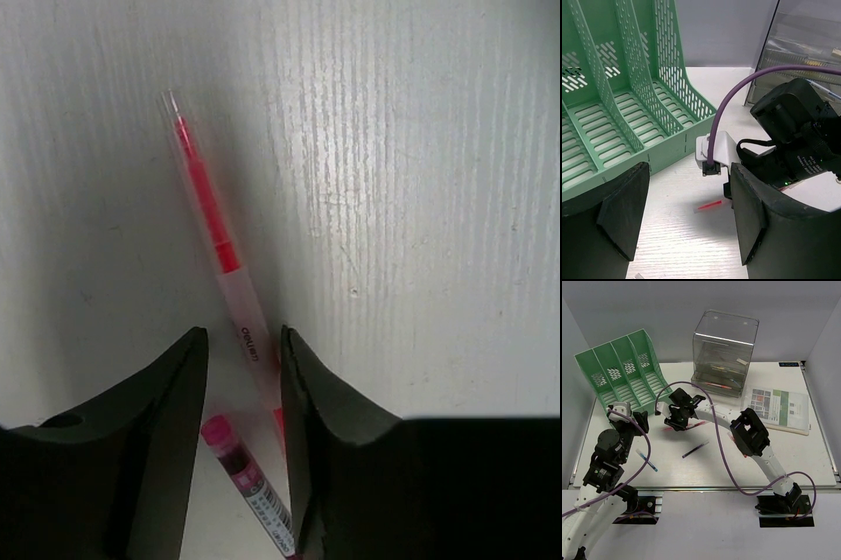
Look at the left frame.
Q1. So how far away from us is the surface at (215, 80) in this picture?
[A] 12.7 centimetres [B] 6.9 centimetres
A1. A

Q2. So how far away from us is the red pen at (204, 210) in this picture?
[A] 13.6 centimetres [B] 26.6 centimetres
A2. A

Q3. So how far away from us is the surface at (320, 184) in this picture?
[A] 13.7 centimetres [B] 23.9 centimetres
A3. A

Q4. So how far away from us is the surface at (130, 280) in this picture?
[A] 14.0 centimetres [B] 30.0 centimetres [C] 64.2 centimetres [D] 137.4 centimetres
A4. A

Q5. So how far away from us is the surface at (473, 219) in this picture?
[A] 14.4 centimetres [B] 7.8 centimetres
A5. A

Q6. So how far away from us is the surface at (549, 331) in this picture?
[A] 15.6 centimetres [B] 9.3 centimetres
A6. A

